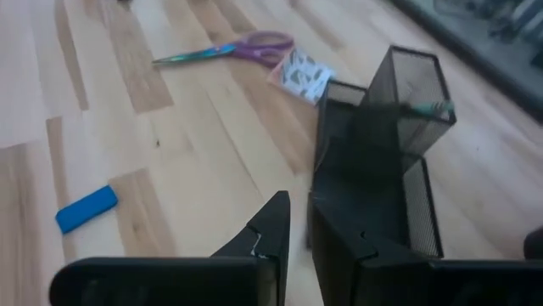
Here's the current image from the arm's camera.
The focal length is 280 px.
Query: how much do we shift the wrist sideways to center the fingers on the blue block at 98,202
In inches, please.
Result: left by 6.7 in
Query: How far is the scissors at 263,46 beyond where the jaws currently end, along the gripper axis, in inches?
Result: 13.8 in
Query: left shift needed to align gripper with the scissors at 263,46? Answer yes or no.
Result: yes
Query: Up or down, in the image from the gripper's camera, to point the fingers at the scissors at 263,46?
Result: up
Query: What distance along the pointing axis separates the jaws from the blue block at 98,202, in inches?
Result: 4.9 in
